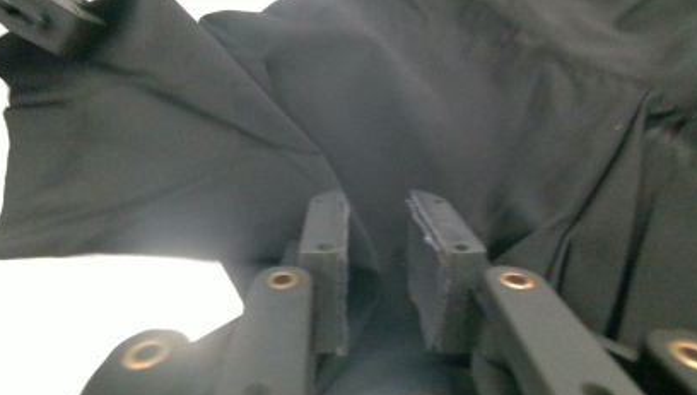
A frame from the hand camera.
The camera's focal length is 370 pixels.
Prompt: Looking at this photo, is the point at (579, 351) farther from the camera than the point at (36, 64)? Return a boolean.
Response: False

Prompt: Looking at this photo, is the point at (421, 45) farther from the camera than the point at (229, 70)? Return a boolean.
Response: True

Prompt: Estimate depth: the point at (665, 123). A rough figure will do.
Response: I'd estimate 7 inches.

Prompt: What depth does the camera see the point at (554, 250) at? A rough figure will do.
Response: That's 5 inches.

